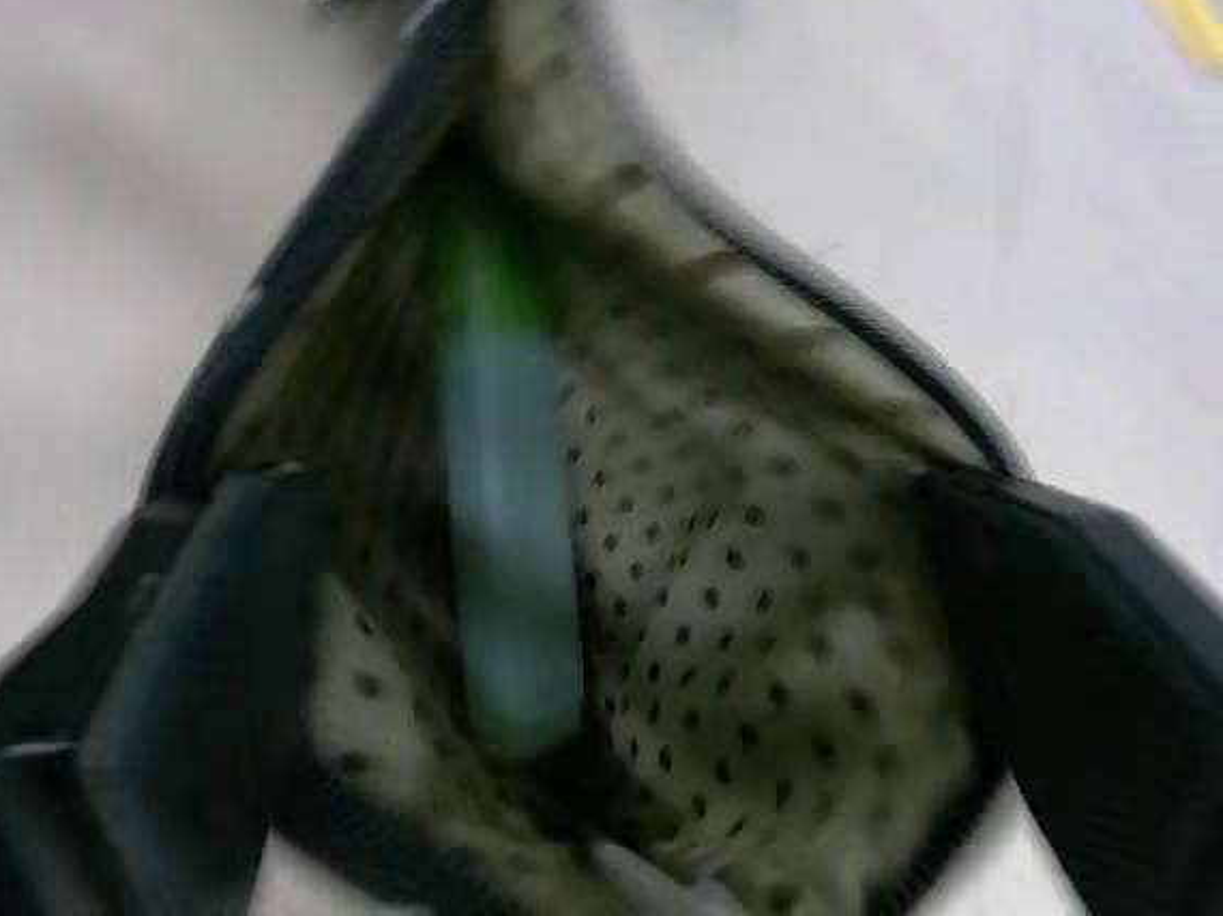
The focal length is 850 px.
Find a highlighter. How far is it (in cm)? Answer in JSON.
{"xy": [505, 530], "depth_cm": 13.6}
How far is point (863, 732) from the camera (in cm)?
10.1
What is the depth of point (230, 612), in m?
0.07
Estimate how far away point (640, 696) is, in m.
0.14
